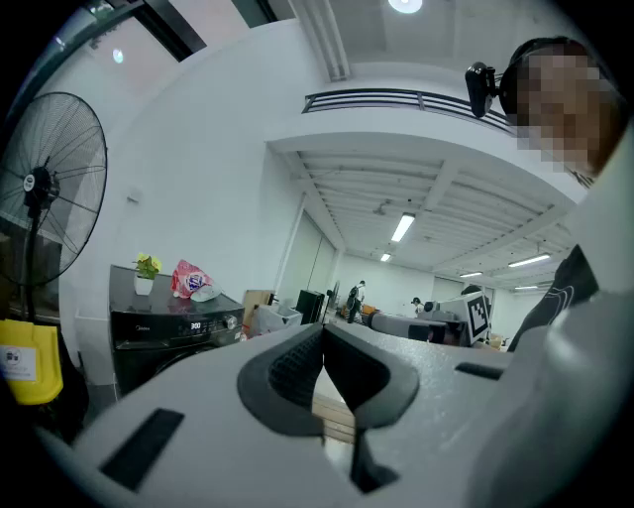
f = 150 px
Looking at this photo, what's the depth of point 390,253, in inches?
188.7 inches.
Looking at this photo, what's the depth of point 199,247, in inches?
42.8 inches.
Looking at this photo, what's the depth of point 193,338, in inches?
16.9 inches.
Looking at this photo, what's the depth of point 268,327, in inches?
66.4 inches.
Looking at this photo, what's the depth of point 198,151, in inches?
33.7 inches.
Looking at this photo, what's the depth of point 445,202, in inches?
70.8 inches.
